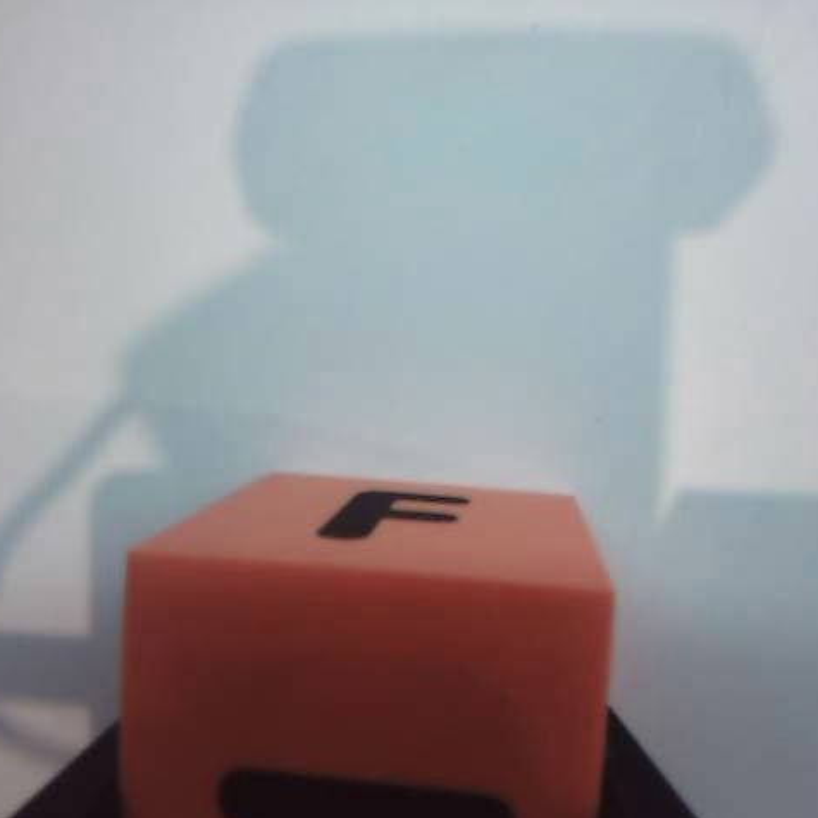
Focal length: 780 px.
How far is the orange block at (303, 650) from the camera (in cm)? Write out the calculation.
True size ≈ 4.9 cm
Edges: (124, 650), (608, 650)
Apparent size = 608 - 124 = 484 px
Depth = focal length * true size / apparent size = 780 * 4.9 / 484 = 7.9 cm
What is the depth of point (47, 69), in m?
0.130
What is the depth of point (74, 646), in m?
0.138
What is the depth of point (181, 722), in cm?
8.0
